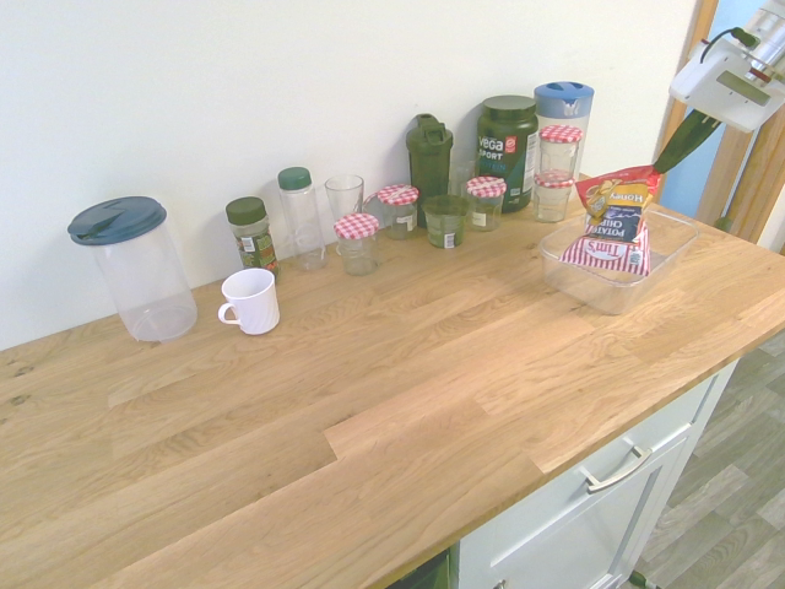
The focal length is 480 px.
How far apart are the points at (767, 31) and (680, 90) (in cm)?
11.2
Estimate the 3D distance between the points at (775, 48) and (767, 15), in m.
0.04
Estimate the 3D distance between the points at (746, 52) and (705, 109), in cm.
7.6
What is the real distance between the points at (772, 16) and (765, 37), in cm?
2.4
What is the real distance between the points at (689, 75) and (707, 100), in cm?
4.9
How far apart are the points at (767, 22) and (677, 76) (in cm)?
11.0
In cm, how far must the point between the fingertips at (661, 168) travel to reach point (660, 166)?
0.9
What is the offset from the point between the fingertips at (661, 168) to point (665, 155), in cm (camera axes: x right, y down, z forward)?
-0.3, -1.7, -1.5
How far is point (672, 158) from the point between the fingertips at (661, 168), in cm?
2.8
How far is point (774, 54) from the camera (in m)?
0.61
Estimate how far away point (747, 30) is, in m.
0.62
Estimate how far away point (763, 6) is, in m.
0.61
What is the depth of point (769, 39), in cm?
60.4
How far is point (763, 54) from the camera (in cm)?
61.2
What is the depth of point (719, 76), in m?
0.63
